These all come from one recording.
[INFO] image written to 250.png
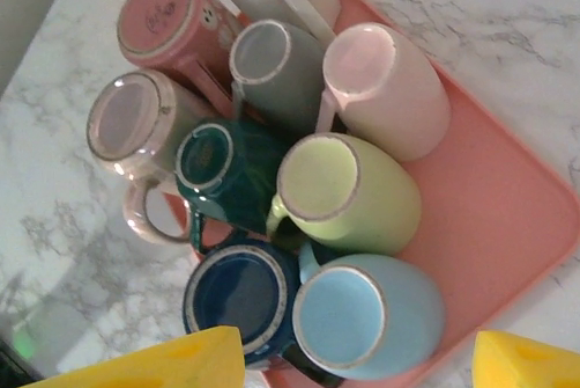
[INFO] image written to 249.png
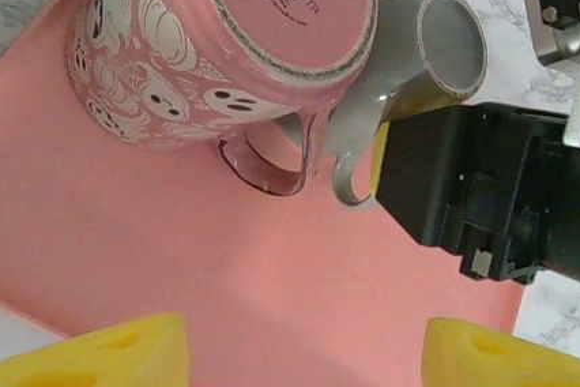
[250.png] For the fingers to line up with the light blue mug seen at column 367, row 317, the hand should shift 5 millimetres right.
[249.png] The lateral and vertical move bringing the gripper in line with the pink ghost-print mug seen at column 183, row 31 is 39 millimetres left and 31 millimetres up.
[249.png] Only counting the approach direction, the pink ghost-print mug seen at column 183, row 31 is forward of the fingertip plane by 94 millimetres.
